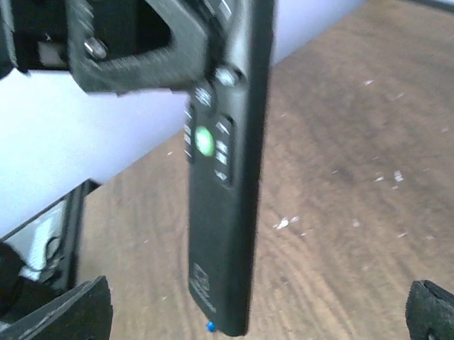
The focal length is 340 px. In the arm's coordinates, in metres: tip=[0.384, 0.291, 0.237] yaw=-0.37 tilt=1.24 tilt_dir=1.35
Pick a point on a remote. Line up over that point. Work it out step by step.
Remote: pixel (227, 107)
Where the gripper would land: below the image
Offset right in the image: about 0.003 m
Offset up in the image: about 0.043 m
Image right, in the arm's axes = (cos(yaw), sin(yaw)) = (cos(-0.37), sin(-0.37)) = (0.932, -0.362)
Image up, in the arm's axes = (-sin(yaw), cos(yaw)) = (0.362, 0.932)
Move = offset right * image right + offset up * image up = 0.003 * (0.932, -0.362) + 0.043 * (0.362, 0.932) = (0.018, 0.039) m
Goal = tip + move = (0.384, 0.291) + (0.018, 0.039) = (0.402, 0.330) m
Length of the move = sqrt(0.018^2 + 0.039^2) = 0.043 m
Lined up to begin with (within 0.02 m)? 0.043 >= 0.02, so no
